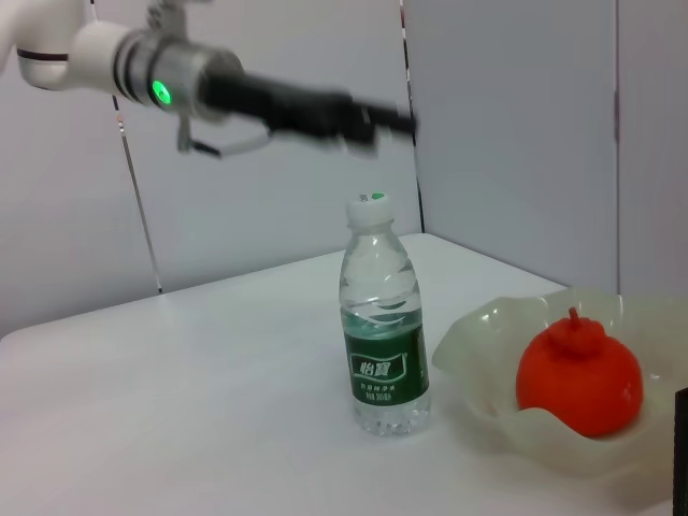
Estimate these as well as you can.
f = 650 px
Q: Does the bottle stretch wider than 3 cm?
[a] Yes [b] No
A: [a] Yes
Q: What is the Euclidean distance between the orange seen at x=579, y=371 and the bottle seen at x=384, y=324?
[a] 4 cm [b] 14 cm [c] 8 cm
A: [b] 14 cm
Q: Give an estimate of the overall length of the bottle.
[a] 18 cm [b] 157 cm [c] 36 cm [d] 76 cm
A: [a] 18 cm
